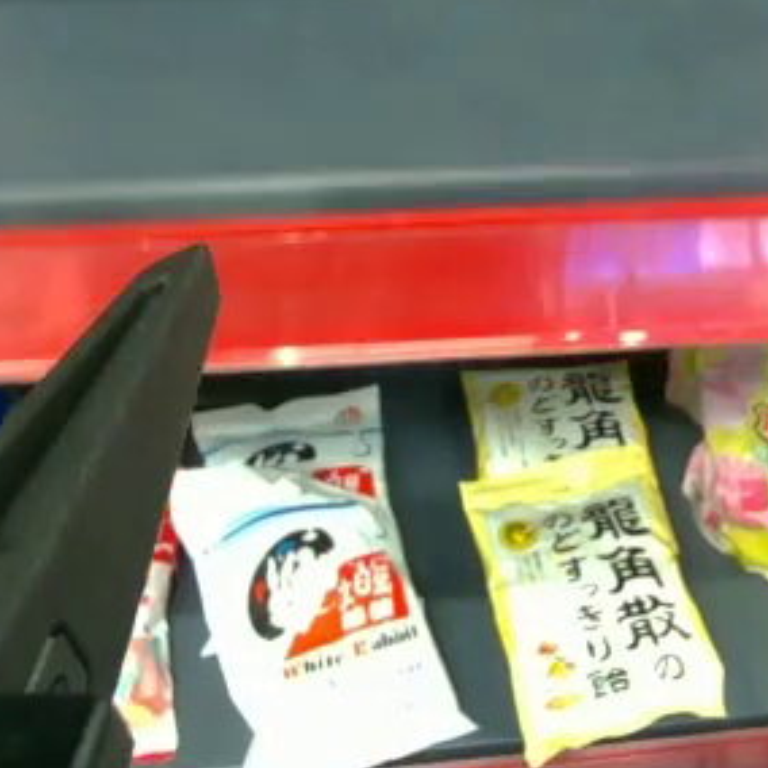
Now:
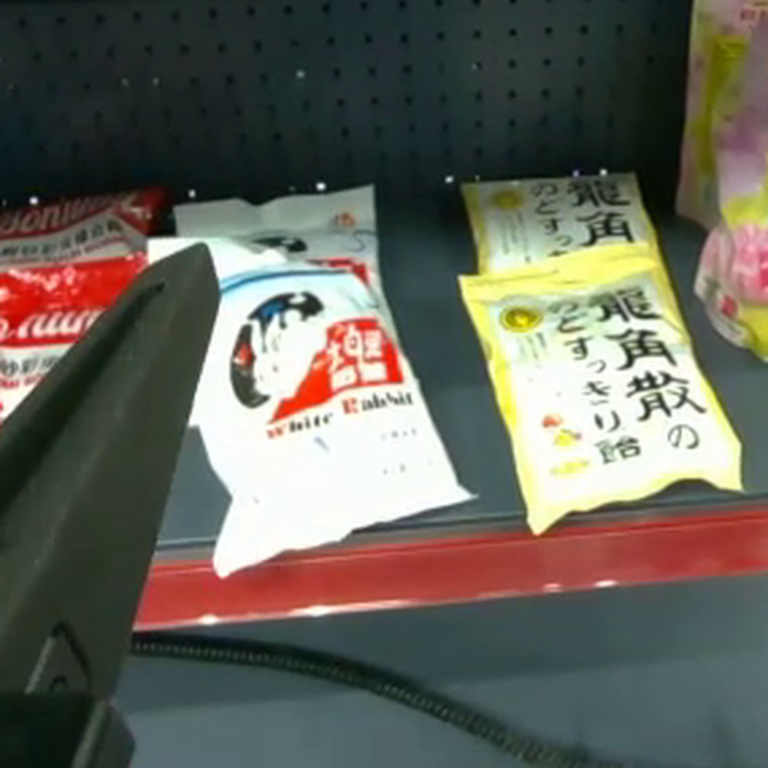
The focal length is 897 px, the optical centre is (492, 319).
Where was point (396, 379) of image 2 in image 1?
[402, 614]
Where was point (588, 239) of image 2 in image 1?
[581, 441]
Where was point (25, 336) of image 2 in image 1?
hidden
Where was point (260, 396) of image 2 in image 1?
[276, 628]
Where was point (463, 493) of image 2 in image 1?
[466, 724]
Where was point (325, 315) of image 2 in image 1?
[337, 552]
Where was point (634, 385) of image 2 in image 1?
[624, 610]
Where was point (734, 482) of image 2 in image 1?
[718, 711]
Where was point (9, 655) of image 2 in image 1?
on the gripper
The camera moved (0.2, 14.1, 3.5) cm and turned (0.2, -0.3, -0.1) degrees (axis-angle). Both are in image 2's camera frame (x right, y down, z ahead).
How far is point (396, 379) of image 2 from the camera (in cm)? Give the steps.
Same point in image 1: (402, 614)
Lens distortion: small
Without the rotation = (402, 614) rotated by (-0.2, 0.3, 0.1) degrees = (406, 617)
Parallax in y = 617 − 379 = 238 px
Pixels from centre = 617 − 319 = 298 px
Depth = (focal length × move down − pixels from centre × move ahead) ÷ parallax = (897 × 14.1 − 298 × 3.5) ÷ 238 = (12647.7 − 1043) ÷ 238 = 11604.7 ÷ 238 = 48.8 cm
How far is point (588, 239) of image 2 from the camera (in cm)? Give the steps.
Same point in image 1: (581, 441)
Lens distortion: small
Without the rotation = (581, 441) rotated by (-0.2, 0.3, 0.1) degrees = (586, 444)
Parallax in y = 444 − 239 = 205 px
Pixels from centre = 444 − 319 = 125 px
Depth = (focal length × move down − pixels from centre × move ahead) ÷ parallax = (897 × 14.1 − 125 × 3.5) ÷ 205 = (12647.7 − 437.5) ÷ 205 = 12210.2 ÷ 205 = 59.6 cm
